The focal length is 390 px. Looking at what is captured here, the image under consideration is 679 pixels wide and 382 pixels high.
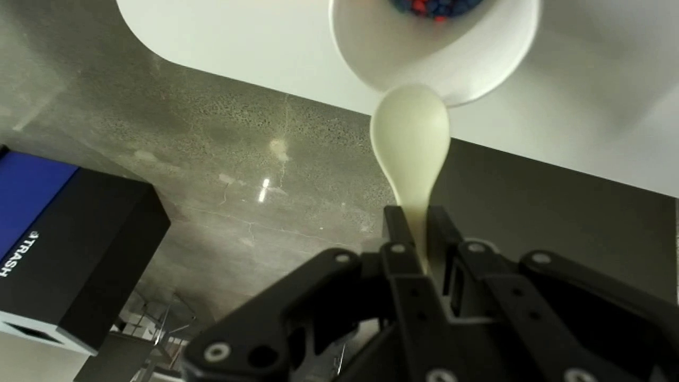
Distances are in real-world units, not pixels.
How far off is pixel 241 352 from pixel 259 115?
5.090ft

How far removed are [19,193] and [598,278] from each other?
2.78 m

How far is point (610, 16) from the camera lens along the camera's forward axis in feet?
0.82

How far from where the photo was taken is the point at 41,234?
2052 mm

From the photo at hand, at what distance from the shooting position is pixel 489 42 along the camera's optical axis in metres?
0.21

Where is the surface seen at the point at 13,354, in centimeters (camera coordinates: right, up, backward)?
(-269.4, -133.0, -319.3)

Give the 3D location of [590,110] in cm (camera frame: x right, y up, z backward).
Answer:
(19.5, 6.5, -30.6)

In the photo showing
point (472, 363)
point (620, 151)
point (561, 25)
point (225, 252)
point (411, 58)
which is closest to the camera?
point (472, 363)

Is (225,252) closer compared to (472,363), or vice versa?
(472,363)

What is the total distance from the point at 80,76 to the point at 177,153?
19.45 inches

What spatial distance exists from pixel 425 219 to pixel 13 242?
2.54 metres

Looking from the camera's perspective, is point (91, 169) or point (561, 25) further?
point (91, 169)

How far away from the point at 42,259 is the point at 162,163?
76.8 centimetres

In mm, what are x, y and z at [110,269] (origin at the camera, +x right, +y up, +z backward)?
(-1268, -423, -2125)

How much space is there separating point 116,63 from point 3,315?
4.516ft

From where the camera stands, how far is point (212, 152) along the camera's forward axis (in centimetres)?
183.7

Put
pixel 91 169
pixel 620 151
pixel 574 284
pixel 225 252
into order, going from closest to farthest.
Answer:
1. pixel 574 284
2. pixel 620 151
3. pixel 91 169
4. pixel 225 252

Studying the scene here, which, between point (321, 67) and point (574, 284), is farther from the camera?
point (321, 67)

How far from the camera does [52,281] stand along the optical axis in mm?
1924

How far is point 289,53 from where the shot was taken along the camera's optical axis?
12.97 inches

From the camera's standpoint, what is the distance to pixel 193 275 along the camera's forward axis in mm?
3296

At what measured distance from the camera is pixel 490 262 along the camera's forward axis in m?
0.12

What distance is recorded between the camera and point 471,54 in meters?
0.21
